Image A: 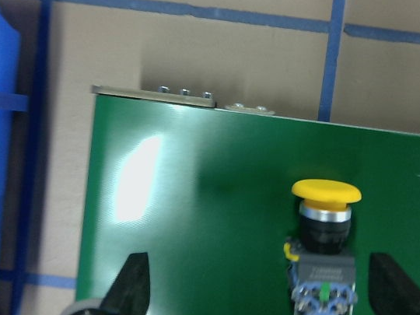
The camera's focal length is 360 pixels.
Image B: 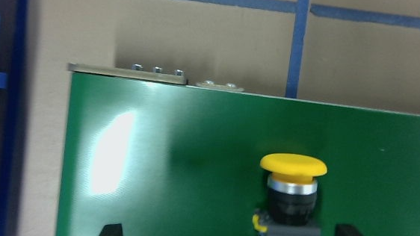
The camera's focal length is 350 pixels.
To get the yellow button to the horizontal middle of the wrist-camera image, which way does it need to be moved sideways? Left
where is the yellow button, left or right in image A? Right
